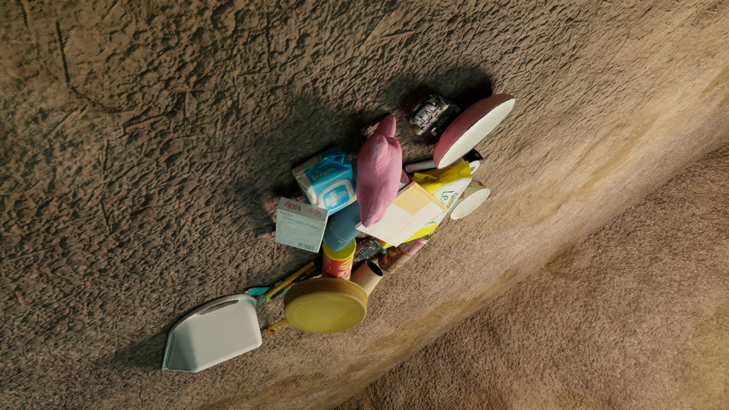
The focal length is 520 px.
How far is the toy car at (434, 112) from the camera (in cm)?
89.9
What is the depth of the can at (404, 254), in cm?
135.3
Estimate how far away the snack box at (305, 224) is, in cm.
92.1
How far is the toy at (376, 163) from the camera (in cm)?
87.8
